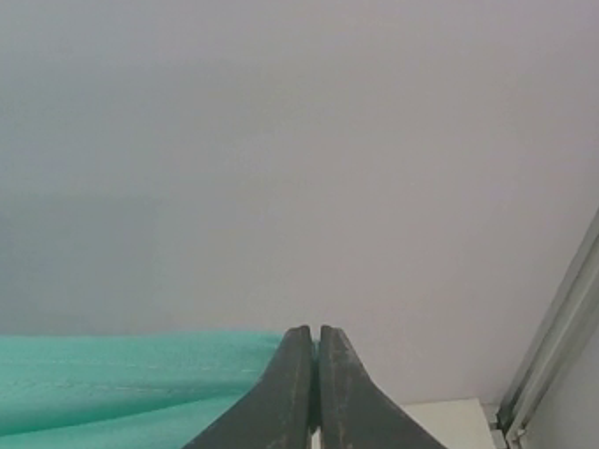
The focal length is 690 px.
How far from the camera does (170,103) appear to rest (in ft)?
1.348

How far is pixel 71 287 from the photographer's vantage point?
51.6cm

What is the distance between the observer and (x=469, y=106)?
438mm

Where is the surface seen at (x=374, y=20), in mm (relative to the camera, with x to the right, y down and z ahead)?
(42, -113, 387)

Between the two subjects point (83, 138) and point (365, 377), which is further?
point (83, 138)

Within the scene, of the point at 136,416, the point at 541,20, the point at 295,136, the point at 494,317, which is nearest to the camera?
the point at 136,416

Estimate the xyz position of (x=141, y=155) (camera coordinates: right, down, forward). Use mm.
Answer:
(-98, -42, 436)

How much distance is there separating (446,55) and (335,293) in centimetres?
22.1

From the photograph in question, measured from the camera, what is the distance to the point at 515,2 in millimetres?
390

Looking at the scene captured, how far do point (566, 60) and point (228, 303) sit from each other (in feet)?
0.995

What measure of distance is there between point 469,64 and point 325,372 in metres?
0.339

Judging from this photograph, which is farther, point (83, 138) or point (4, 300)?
point (4, 300)

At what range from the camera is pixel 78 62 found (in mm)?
386

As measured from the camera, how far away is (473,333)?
62.2cm

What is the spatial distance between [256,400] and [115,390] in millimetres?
67

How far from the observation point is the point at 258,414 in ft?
0.311

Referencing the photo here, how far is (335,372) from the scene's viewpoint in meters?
0.114

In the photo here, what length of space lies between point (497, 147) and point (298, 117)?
140 millimetres

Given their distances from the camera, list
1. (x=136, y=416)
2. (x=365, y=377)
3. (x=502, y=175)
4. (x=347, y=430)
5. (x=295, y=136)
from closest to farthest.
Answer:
(x=347, y=430), (x=365, y=377), (x=136, y=416), (x=295, y=136), (x=502, y=175)

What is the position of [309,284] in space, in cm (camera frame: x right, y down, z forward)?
(0.8, 4.8, 54.3)

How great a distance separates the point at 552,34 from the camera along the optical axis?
40.8 centimetres

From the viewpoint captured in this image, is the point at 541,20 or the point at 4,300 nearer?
the point at 541,20

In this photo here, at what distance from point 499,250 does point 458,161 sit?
110mm
